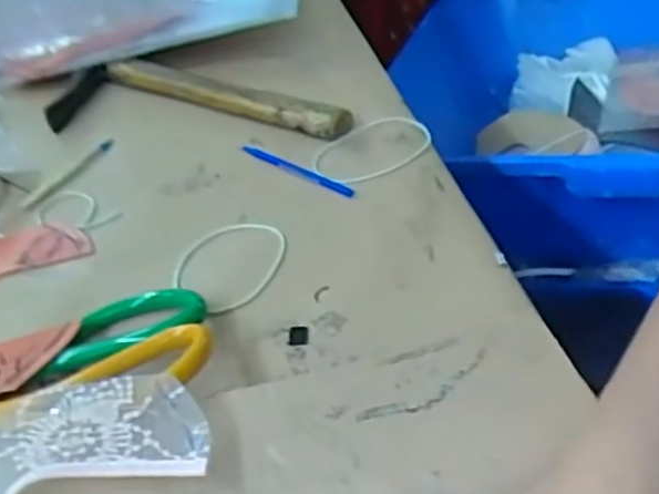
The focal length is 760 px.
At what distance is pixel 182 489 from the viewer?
295 millimetres

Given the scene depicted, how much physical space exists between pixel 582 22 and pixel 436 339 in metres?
0.867

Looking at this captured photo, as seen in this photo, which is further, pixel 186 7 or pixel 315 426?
pixel 186 7

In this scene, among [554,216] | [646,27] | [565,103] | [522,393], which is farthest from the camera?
[646,27]

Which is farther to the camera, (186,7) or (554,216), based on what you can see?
(554,216)

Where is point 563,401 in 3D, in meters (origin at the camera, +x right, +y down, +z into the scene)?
(0.092, 0.061, 0.295)

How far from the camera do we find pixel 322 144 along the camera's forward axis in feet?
1.681

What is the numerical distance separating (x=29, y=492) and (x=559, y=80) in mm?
864

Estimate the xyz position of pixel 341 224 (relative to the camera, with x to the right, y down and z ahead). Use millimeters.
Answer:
(7, -13, 449)

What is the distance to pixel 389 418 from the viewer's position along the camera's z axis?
1.021ft

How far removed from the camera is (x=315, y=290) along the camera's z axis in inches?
16.01

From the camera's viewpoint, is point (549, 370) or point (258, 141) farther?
point (258, 141)

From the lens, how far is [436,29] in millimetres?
983

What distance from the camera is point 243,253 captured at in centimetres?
44.0

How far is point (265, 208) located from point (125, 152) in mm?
128

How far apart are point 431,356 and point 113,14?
41.8 centimetres

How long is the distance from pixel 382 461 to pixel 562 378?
0.263ft

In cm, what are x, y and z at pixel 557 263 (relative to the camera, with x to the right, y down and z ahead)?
(22.3, 1.6, 73.4)

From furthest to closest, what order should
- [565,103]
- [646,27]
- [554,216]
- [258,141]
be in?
[646,27]
[565,103]
[554,216]
[258,141]

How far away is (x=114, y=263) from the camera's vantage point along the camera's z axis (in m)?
0.448

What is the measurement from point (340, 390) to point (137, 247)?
0.187m

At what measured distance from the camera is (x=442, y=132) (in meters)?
1.042

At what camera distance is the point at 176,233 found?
46.0 centimetres
